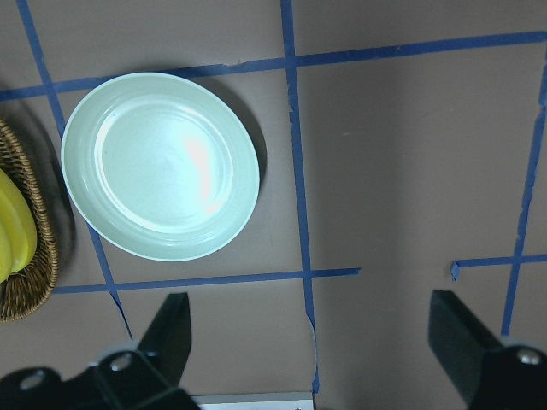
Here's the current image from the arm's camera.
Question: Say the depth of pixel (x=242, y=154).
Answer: 15.5 in.

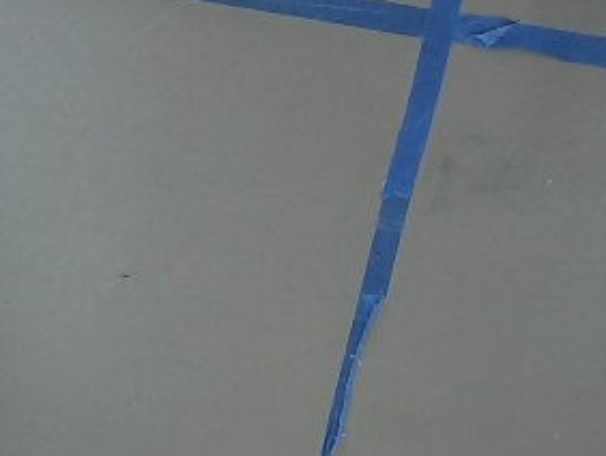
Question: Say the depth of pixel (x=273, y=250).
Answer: 14.3 in.

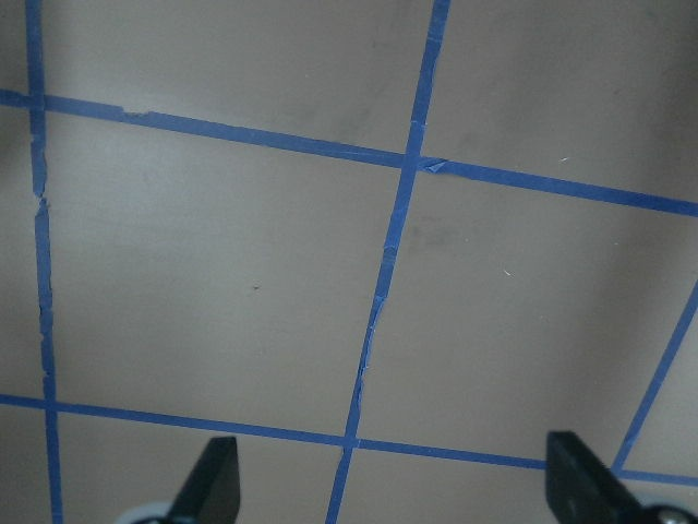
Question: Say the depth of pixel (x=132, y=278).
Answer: 14.3 in.

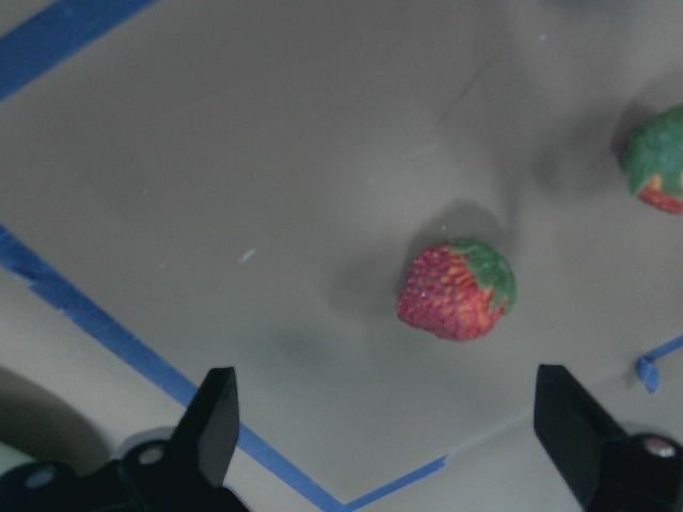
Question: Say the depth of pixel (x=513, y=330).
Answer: 7.9 in.

